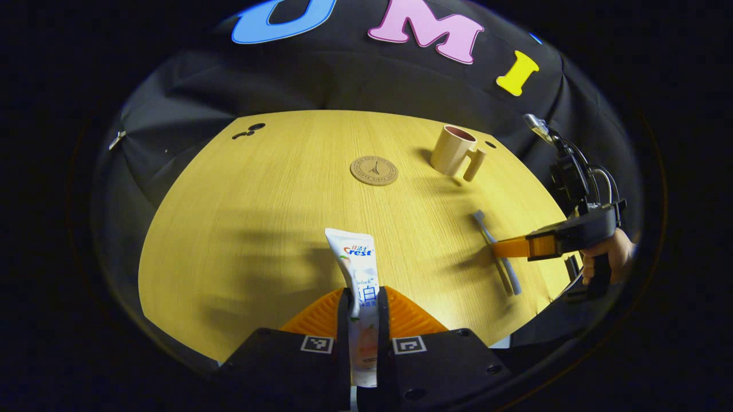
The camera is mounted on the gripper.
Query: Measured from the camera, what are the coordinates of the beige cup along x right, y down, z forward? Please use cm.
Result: (17.5, -13.6, 31.8)
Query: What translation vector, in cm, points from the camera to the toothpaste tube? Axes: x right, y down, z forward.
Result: (-1.1, 3.2, 14.1)
